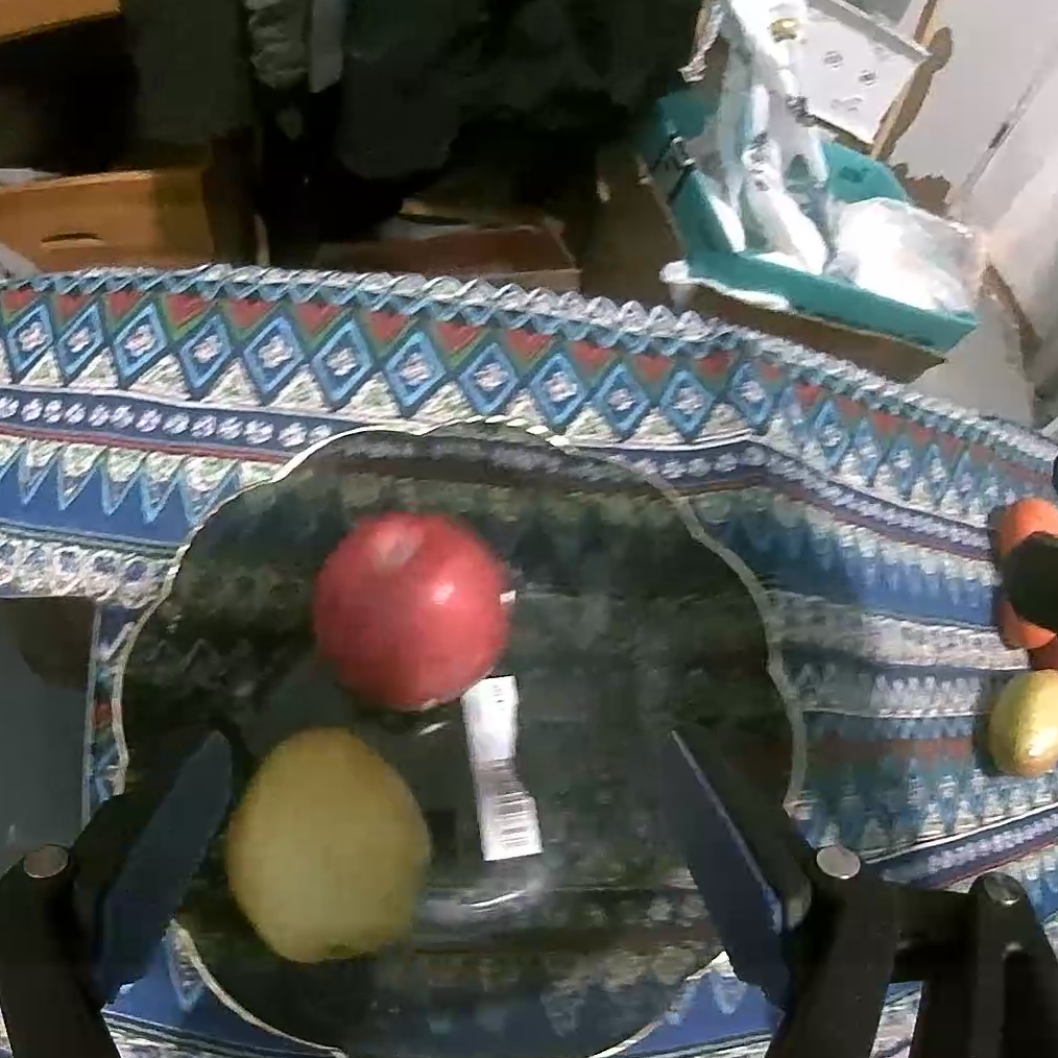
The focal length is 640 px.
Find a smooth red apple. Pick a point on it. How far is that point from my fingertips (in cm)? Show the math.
Where the fingertips would meet: pixel (438, 724), depth ~ 13.1 cm
Smooth red apple: pixel (411, 604), depth ~ 21.1 cm
Forward = object depth - fingertip depth = 21.1 - 13.1 = 8.0 cm
Right of the fingertips ~ -0.9 cm
Down from the fingertips ~ -1.9 cm
Total distance = sqrt(forward**2 + right**2 + down**2) = sqrt(8.0**2 + (-0.9)**2 + (-1.9)**2) = 8.3 cm
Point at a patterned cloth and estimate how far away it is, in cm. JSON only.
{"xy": [46, 435], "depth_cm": 27.4}
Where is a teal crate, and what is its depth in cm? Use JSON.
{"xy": [678, 120], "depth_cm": 47.2}
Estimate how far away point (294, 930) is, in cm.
16.2
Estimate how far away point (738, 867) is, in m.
0.075
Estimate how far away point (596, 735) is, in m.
0.254
